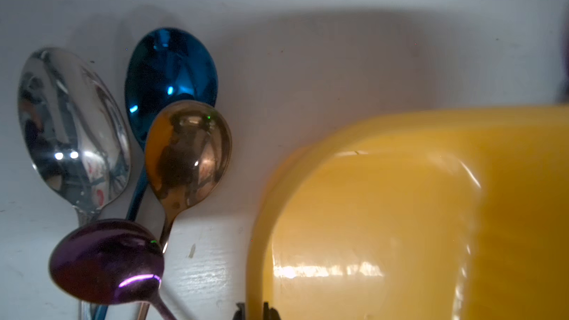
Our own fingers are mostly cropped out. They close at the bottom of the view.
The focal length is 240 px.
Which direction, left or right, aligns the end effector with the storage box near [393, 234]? right
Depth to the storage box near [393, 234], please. 14.7 centimeters
